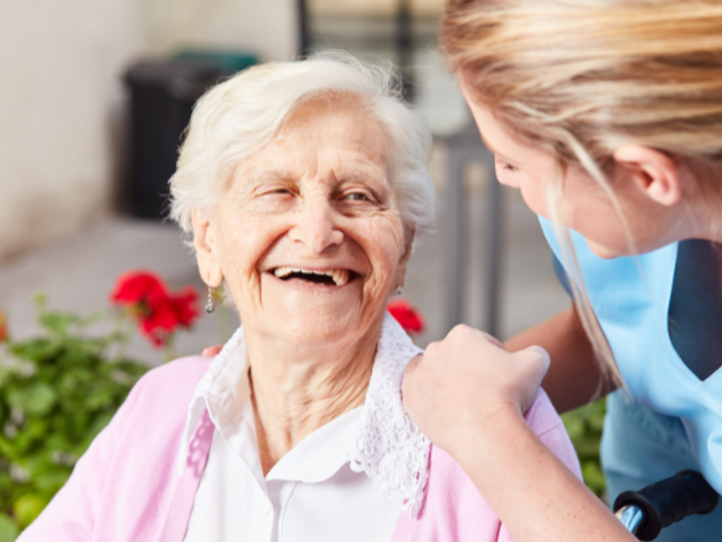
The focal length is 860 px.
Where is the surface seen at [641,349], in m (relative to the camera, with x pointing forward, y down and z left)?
(1.24, 0.11, -0.41)

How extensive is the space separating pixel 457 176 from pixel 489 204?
13.3 inches

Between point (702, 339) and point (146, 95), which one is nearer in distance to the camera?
point (702, 339)

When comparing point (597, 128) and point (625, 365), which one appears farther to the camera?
point (625, 365)

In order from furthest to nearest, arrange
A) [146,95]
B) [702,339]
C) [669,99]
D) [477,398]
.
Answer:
[146,95] → [702,339] → [477,398] → [669,99]

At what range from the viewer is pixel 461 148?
125 inches

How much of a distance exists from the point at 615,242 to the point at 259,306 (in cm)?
55

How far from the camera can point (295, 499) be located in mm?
1269

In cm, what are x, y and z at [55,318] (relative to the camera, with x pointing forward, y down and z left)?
(251, 14, 89)

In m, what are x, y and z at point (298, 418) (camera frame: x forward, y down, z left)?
(1.35, 0.23, 0.10)

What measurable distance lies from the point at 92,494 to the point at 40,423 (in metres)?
1.05

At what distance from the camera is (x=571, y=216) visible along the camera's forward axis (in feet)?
3.01

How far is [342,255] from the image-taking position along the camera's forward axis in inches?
48.9

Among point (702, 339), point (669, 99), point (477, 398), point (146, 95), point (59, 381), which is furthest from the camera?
point (146, 95)

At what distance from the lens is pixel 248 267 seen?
49.2 inches

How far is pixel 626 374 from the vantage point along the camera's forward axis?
129 cm

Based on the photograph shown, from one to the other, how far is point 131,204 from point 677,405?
22.0ft

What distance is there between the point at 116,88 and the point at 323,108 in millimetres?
6322

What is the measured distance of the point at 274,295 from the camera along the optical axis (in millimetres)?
1243

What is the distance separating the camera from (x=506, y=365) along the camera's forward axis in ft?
3.46

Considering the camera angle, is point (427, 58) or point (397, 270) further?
point (427, 58)

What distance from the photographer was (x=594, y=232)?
3.05ft

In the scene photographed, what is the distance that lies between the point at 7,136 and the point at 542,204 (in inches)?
215
